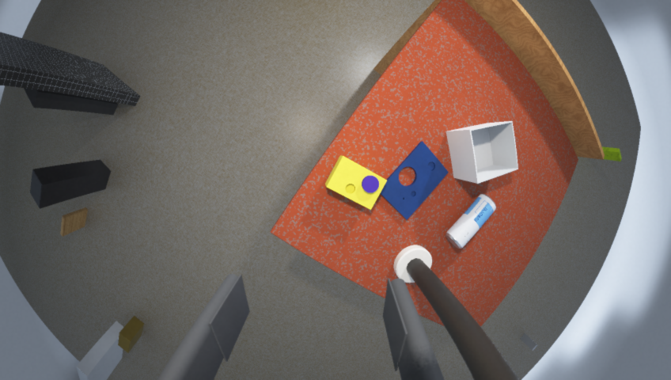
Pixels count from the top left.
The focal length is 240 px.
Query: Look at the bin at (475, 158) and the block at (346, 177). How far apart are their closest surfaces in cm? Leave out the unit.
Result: 17
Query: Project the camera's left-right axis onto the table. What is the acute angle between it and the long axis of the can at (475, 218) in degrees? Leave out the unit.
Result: 44
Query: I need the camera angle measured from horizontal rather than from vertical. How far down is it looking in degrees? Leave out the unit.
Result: 78
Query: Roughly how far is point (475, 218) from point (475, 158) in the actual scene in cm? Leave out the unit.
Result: 15
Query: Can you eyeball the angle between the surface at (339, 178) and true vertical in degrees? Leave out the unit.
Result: 90
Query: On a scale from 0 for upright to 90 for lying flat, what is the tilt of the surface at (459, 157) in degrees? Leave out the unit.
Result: 0
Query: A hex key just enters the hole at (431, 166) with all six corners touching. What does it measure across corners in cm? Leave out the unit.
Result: 2
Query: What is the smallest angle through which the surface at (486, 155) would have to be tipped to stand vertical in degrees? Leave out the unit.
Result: 90
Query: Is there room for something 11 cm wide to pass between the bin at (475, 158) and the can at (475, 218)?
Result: no
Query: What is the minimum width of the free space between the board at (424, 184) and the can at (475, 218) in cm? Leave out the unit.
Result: 10
